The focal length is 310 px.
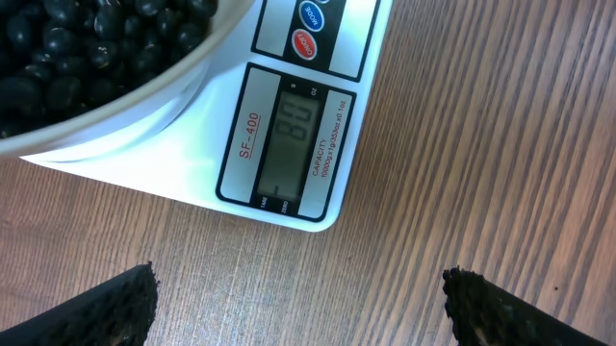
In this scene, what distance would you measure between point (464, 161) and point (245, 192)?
120 millimetres

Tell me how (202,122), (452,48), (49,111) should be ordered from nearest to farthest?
1. (49,111)
2. (202,122)
3. (452,48)

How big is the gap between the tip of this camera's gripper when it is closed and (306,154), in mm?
74

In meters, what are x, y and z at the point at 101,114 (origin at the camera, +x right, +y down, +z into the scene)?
(-0.052, -0.015, 0.077)

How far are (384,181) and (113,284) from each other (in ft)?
0.440

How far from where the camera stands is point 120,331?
0.082 m

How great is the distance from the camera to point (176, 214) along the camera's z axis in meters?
0.174

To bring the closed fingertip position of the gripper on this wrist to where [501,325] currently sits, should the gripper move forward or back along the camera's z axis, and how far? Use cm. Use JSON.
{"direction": "back", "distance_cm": 2.2}

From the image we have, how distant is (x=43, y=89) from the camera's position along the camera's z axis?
0.348 feet

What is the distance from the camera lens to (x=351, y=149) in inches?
6.19

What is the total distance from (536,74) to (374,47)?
0.095m

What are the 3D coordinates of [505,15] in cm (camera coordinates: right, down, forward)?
(10.8, -8.7, 17.0)

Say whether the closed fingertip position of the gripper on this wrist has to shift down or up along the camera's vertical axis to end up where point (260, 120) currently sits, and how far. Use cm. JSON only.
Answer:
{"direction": "up", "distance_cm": 6.0}

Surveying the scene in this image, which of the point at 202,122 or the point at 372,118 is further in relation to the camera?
the point at 372,118

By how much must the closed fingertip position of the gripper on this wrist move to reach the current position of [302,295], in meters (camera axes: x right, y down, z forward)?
(-0.003, 0.035, 0.081)

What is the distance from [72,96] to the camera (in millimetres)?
104

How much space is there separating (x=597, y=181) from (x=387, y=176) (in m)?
0.119

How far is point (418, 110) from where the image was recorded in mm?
171

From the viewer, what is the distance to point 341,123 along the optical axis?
0.156 m

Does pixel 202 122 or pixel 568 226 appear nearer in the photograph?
pixel 202 122

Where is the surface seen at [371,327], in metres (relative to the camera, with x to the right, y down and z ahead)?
(0.035, 0.087, 0.177)

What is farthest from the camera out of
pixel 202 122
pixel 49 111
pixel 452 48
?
pixel 452 48

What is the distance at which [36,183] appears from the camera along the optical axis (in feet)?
0.566

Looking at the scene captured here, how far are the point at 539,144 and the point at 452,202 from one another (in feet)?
0.191

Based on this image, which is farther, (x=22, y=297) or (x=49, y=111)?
(x=22, y=297)

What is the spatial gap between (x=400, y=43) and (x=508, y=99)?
67 millimetres

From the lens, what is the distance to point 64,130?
75 millimetres
